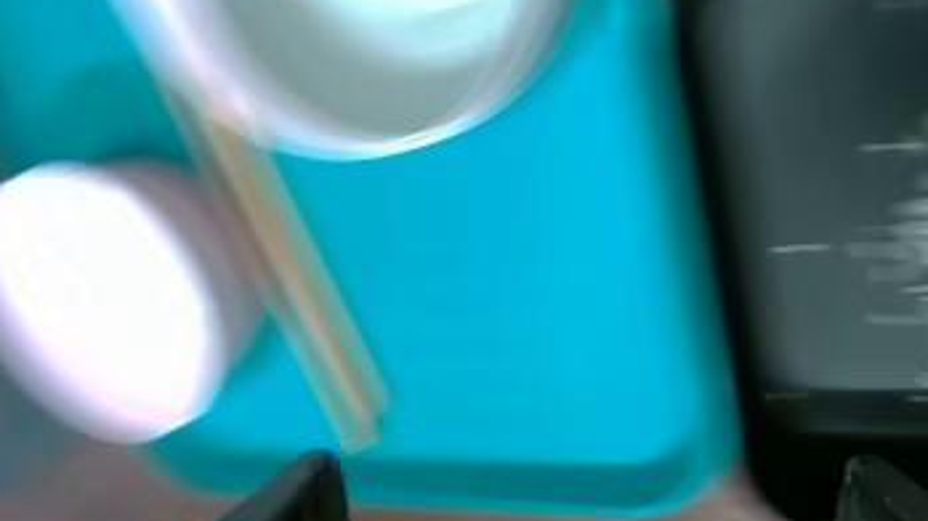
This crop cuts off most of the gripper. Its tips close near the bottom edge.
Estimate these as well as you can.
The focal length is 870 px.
The black tray near (828, 19) lies ahead of the gripper tips, along the gripper axis, by 184 millimetres.
To line the gripper up with the black tray near (828, 19) in its own frame, it must move 9 millimetres up.
Lining my fingers up with the black tray near (828, 19) takes a sideways move of 71 millimetres to the right.
